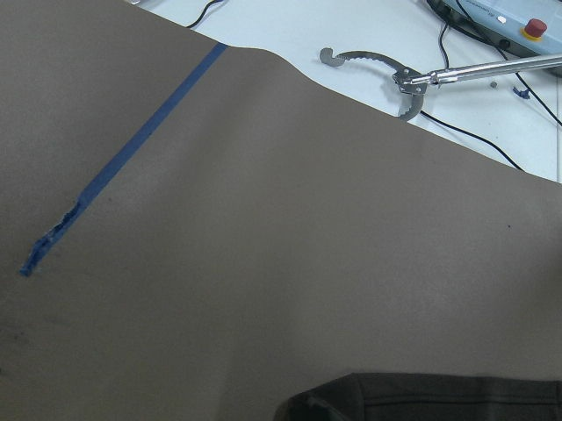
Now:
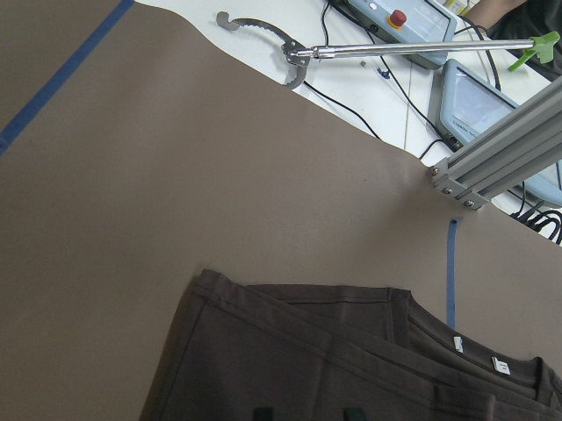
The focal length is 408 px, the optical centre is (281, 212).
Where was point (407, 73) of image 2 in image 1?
[552, 89]
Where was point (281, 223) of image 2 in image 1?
[395, 287]
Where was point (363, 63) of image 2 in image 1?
[493, 84]
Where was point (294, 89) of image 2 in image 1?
[410, 121]
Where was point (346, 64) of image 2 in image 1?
[472, 87]
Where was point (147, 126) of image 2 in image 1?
[234, 175]
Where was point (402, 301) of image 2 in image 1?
out of view
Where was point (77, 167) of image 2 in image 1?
[155, 226]
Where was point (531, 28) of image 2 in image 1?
out of view
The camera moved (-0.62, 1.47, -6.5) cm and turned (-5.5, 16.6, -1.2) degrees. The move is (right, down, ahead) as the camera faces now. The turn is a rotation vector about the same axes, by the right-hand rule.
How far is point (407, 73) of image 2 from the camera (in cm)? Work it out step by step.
Match in image 1: (552, 89)
Lens distortion: small
Corrected for the turn = (552, 89) rotated by (5.5, -16.6, 1.2) degrees = (414, 68)
Shift in x = 414 - 407 = 7 px, too small to triangulate
Estimated depth ≈ 75.8 cm
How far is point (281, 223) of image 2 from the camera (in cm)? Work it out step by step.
Match in image 1: (395, 287)
Lens distortion: small
Corrected for the turn = (395, 287) rotated by (5.5, -16.6, 1.2) degrees = (272, 246)
Shift in y = 246 - 223 = 23 px
Pixels from centre = 246 - 212 = 34 px
Depth = (focal length · move down - pixels from centre · move ahead) / shift = (408 · 1.47 - 34 · (-6.5)) / 23 = (599.76 - (-221)) / 23 = 820.76 / 23 = 35.7 cm
